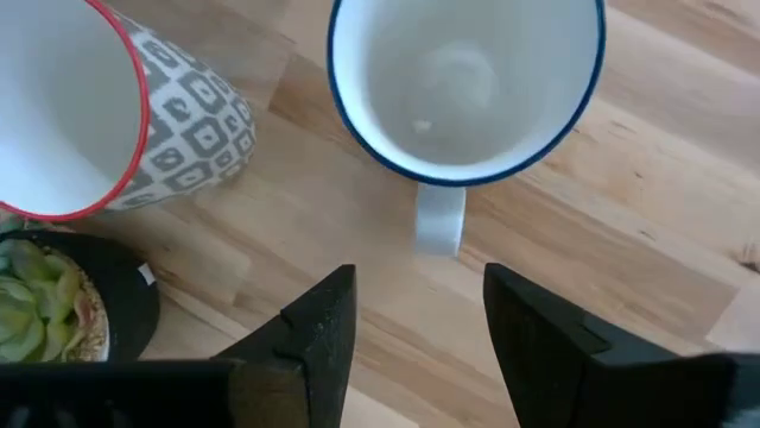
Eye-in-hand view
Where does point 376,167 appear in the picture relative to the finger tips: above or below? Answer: In the picture, point 376,167 is above the finger tips.
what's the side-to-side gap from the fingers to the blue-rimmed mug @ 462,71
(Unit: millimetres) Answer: Looks like 29 mm to the right.
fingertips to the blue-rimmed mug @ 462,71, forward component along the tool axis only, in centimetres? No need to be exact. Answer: 12 cm in the pointing direction.
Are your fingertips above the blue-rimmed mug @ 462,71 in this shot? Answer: No.
